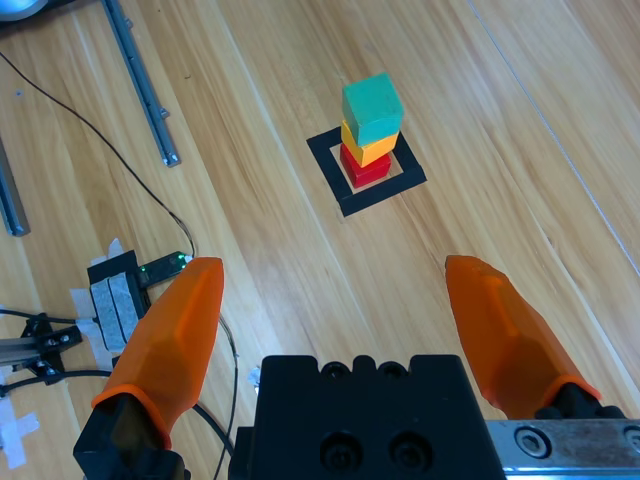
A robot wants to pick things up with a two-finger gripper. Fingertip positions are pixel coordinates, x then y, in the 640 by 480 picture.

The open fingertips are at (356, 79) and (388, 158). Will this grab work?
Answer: Yes

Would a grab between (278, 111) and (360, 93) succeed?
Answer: No

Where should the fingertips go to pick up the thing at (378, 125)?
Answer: [[333, 137], [408, 107]]

